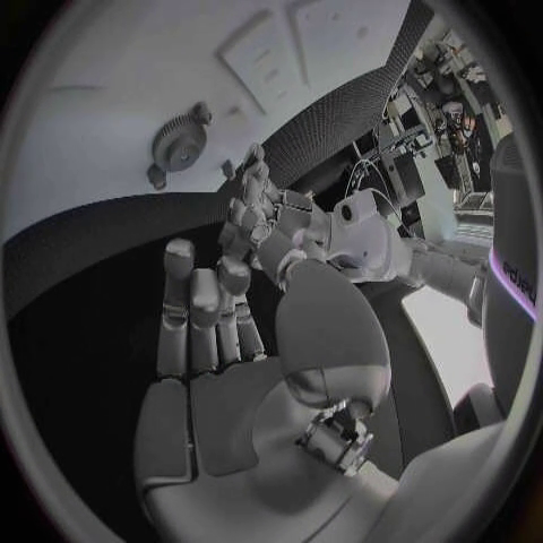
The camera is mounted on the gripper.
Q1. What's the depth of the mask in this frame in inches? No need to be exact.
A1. mask not found

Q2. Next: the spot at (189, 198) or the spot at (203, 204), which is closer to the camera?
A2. the spot at (189, 198)

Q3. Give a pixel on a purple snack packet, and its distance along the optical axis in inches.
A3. not visible

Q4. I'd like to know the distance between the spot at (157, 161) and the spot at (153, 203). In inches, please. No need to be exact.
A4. 4 inches

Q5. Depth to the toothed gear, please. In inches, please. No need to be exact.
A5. 4 inches

